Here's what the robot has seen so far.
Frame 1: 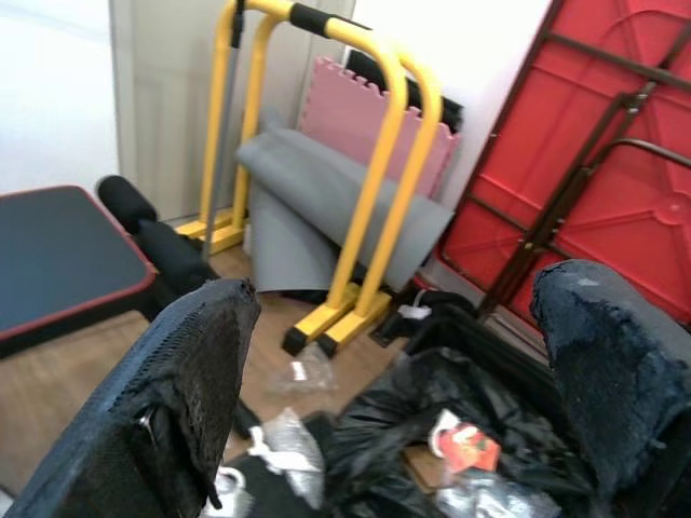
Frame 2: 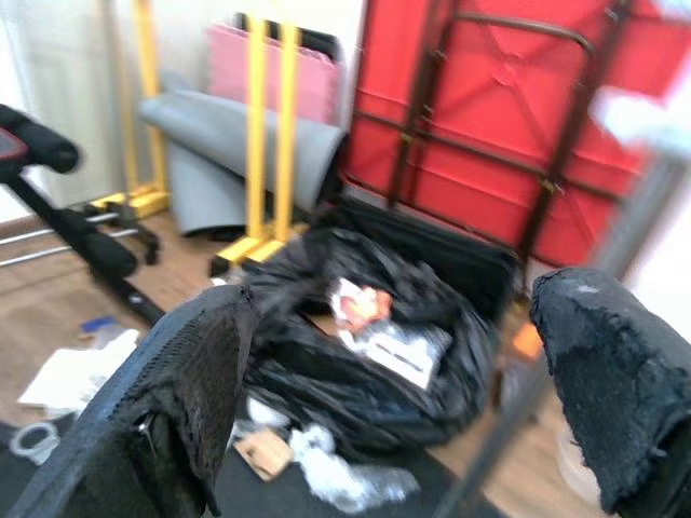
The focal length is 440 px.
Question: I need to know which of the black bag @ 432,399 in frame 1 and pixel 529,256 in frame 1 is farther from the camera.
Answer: Pixel 529,256 in frame 1.

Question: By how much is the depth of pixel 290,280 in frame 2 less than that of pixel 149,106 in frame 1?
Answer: 23.0 cm.

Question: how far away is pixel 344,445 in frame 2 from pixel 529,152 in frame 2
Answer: 77.1 cm.

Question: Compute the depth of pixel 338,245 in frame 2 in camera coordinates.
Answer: 102.6 cm.

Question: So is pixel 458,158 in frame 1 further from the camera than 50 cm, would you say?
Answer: Yes.

